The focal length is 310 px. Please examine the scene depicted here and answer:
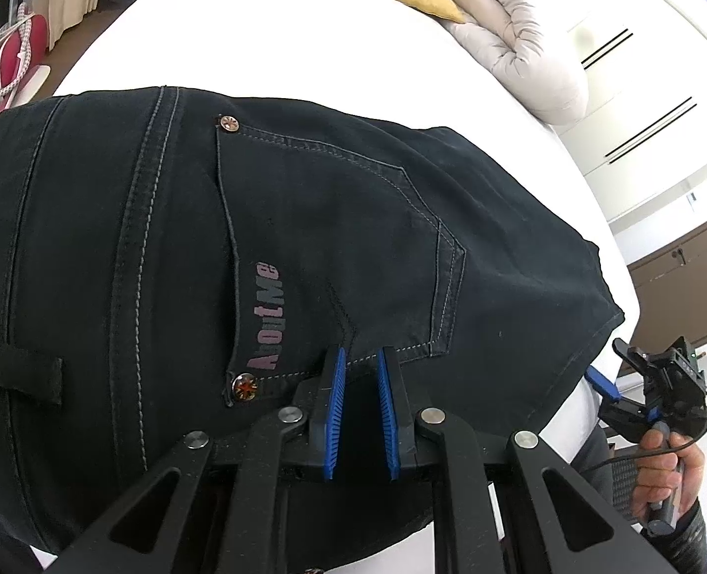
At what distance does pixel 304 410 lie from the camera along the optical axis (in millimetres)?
86

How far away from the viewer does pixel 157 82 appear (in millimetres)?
166

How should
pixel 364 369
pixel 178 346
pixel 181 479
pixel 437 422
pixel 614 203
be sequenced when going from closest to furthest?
pixel 181 479
pixel 437 422
pixel 178 346
pixel 364 369
pixel 614 203

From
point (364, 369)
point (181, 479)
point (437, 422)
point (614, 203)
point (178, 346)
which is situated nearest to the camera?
point (181, 479)

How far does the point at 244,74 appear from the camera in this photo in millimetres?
217

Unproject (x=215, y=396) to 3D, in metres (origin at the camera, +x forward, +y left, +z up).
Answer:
(0.109, 0.055, -0.044)

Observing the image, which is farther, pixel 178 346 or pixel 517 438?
pixel 178 346

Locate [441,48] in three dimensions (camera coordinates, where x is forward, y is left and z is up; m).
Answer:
(0.636, -0.240, 0.658)

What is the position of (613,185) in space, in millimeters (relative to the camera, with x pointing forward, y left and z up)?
(1859, -2263, 877)

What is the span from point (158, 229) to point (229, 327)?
0.172 ft

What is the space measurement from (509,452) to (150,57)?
0.349 meters

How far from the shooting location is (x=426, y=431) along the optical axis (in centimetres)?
7.7

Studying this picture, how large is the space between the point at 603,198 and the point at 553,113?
1.737 m

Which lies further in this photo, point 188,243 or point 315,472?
point 188,243

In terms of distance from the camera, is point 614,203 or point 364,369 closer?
point 364,369

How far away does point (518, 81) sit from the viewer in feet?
2.655

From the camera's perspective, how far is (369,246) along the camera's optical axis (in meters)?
0.181

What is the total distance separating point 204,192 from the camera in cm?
13.3

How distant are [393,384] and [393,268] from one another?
3.73 inches

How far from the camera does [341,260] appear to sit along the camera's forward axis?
16.9 centimetres

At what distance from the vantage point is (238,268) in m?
0.131

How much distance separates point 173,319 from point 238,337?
0.092 feet

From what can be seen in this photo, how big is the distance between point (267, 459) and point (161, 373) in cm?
6.3
